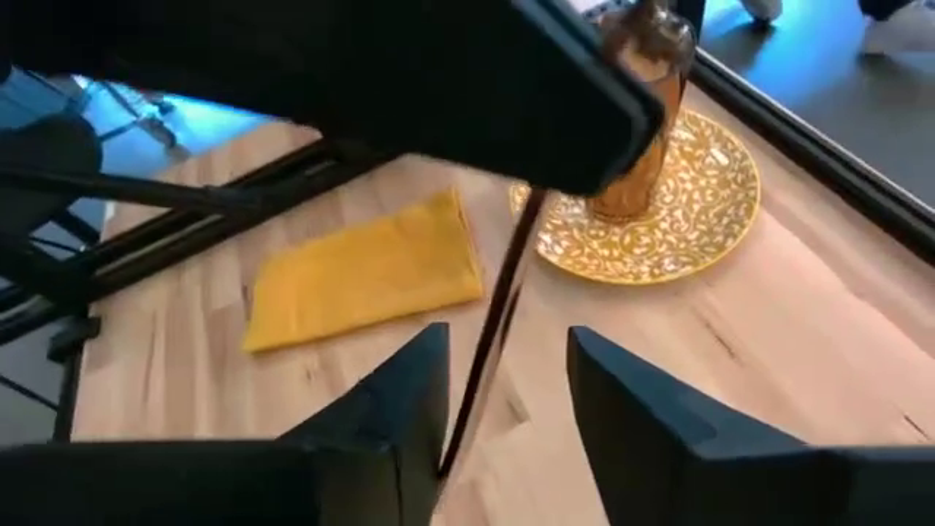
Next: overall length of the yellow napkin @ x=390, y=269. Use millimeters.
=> I'd put the yellow napkin @ x=390, y=269 at 226 millimeters.
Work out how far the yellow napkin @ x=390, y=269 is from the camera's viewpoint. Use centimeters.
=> Roughly 45.3 centimeters.
